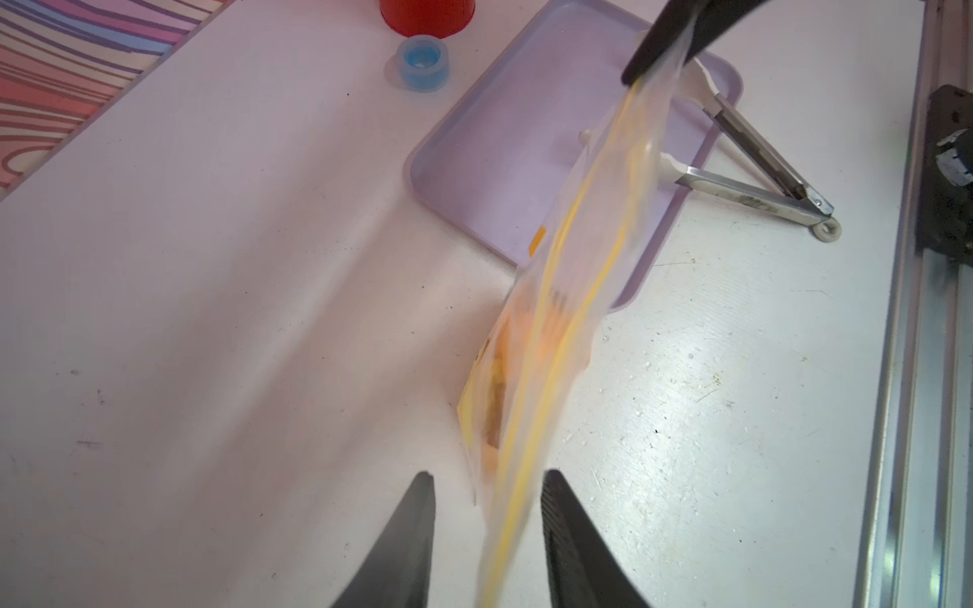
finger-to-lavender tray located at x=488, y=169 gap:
27.2 cm
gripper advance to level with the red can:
38.0 cm
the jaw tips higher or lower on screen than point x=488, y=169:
lower
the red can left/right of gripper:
left
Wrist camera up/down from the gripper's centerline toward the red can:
up
